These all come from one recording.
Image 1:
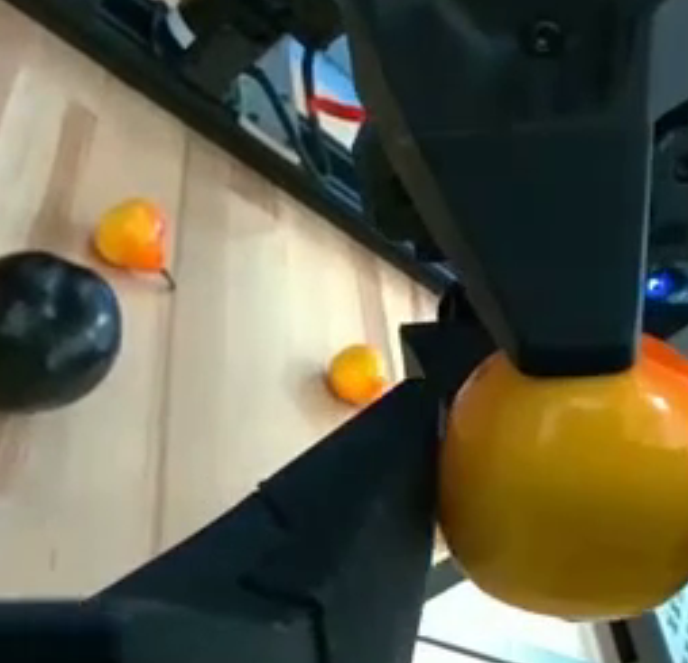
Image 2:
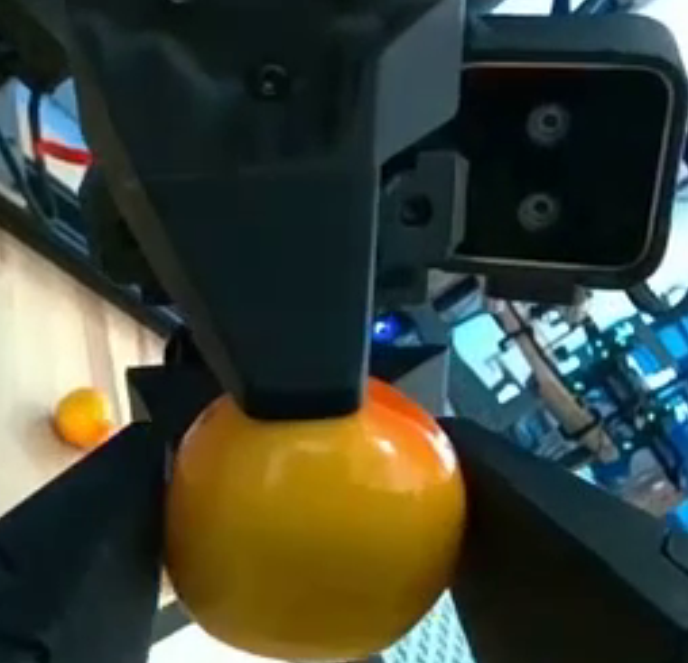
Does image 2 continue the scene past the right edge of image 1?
yes
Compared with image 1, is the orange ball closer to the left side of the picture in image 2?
yes
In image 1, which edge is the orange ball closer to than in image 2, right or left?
right
